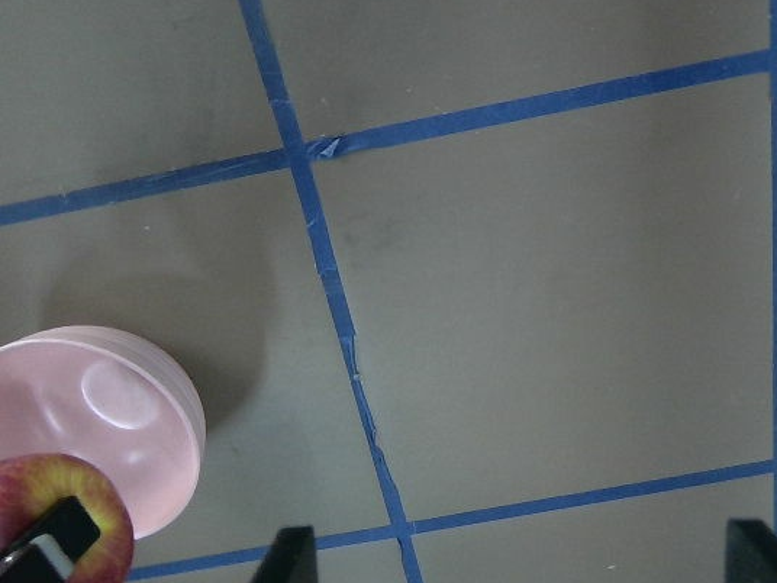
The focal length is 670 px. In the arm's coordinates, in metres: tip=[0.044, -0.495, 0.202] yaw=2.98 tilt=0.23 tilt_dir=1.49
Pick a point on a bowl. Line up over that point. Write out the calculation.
Bowl: at (97, 395)
Spot straight below the gripper: (483, 284)
Offset right in the image ≈ -0.213 m
Offset up in the image ≈ -0.059 m
Image right, in the arm's axes = (cos(yaw), sin(yaw)) = (cos(2.98), sin(2.98)) = (-0.987, 0.161)
Image up, in the arm's axes = (-sin(yaw), cos(yaw)) = (-0.161, -0.987)
Move = offset right · image right + offset up · image up = -0.213 · (-0.987, 0.161) + (-0.059) · (-0.161, -0.987) = (0.220, 0.024) m
Target = tip + move = (0.044, -0.495) + (0.220, 0.024) = (0.264, -0.471) m
Length of the move = √(0.220² + 0.024²) = 0.221 m
Lined up already (within 0.02 m)? 0.221 ≥ 0.02, so no
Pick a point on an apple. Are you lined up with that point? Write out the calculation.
Apple: at (36, 482)
Spot straight below the gripper: (483, 284)
Offset right in the image ≈ -0.176 m
Offset up in the image ≈ -0.039 m
Image right, in the arm's axes = (cos(yaw), sin(yaw)) = (cos(2.98), sin(2.98)) = (-0.987, 0.161)
Image up, in the arm's axes = (-sin(yaw), cos(yaw)) = (-0.161, -0.987)
Move = offset right · image right + offset up · image up = -0.176 · (-0.987, 0.161) + (-0.039) · (-0.161, -0.987) = (0.180, 0.010) m
Target = tip + move = (0.044, -0.495) + (0.180, 0.010) = (0.224, -0.485) m
Length of the move = √(0.180² + 0.010²) = 0.180 m
Lined up (within 0.02 m)? 0.180 ≥ 0.02, so no
